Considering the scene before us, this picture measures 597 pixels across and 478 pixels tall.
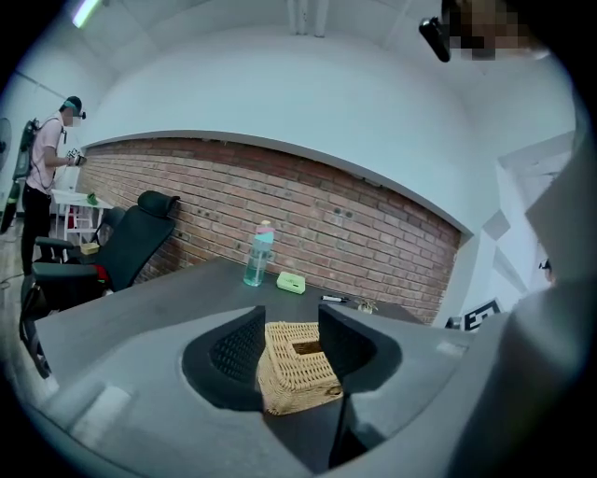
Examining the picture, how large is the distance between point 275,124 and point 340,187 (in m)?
0.490

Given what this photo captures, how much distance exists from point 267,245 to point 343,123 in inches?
29.06

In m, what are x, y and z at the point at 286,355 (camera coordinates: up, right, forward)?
(-0.170, -0.014, 0.168)

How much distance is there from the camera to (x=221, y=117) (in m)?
0.605

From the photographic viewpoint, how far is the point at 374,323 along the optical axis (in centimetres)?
7.4

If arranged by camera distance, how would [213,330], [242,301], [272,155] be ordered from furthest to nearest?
[272,155], [242,301], [213,330]

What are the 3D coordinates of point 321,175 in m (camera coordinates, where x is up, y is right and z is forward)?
(0.356, 0.142, 0.755)

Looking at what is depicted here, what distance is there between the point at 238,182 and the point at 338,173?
0.582 meters

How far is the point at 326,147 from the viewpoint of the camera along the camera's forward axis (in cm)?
61.7

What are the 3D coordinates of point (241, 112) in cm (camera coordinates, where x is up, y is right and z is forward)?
(70.2, -30.9, 60.4)

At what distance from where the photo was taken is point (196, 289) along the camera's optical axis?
0.383 meters

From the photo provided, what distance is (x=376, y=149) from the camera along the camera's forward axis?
615mm

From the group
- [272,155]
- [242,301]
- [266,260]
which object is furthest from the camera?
[272,155]

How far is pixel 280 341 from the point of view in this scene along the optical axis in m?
0.193

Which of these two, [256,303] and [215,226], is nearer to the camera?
[256,303]

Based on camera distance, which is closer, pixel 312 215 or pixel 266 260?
pixel 266 260

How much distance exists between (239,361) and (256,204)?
0.767m

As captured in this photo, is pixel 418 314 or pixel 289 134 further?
pixel 418 314

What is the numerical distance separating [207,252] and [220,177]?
0.462 metres

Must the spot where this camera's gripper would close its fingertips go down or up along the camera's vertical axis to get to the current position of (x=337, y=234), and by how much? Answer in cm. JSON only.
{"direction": "up", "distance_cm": 6.9}

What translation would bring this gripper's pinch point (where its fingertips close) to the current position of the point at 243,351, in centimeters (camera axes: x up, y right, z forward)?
(-2.2, -4.3, -3.5)

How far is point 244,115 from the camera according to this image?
606 mm

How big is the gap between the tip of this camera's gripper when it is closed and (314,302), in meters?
0.524

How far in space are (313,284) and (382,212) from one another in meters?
0.594

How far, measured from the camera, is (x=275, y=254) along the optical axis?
0.775m

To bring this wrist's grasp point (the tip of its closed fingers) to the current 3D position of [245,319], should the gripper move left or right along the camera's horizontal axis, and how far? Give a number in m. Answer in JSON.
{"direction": "left", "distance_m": 0.042}

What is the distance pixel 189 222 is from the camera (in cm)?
76.8
